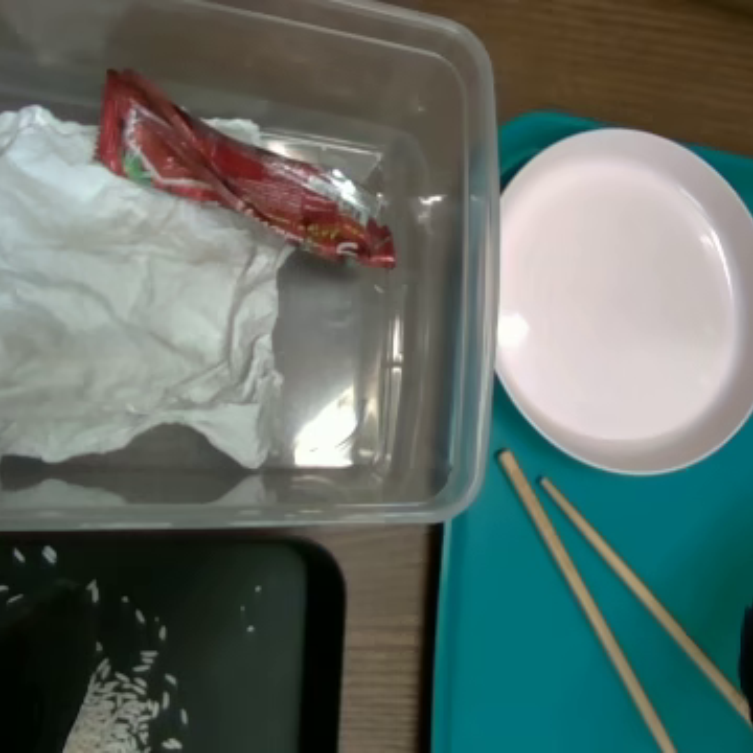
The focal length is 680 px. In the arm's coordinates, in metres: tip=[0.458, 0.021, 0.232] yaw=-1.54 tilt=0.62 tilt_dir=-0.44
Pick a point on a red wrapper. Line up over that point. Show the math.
Red wrapper: at (160, 147)
Spot straight below the gripper: (275, 505)
Gap right in the picture ≈ -0.050 m
Gap up in the picture ≈ 0.146 m
Picture right, in the arm's axes = (cos(yaw), sin(yaw)) = (cos(-1.54), sin(-1.54)) = (0.031, -1.000)
Picture up, in the arm's axes = (-sin(yaw), cos(yaw)) = (1.000, 0.031)
Move = gap right × picture right + gap up × picture up = -0.050 × (0.031, -1.000) + 0.146 × (1.000, 0.031) = (0.144, 0.055) m
New position = tip + move = (0.458, 0.021) + (0.144, 0.055) = (0.602, 0.076) m
Length of the move = √(0.144² + 0.055²) = 0.154 m
Already lined up (within 0.02 m)? 0.154 ≥ 0.02, so no
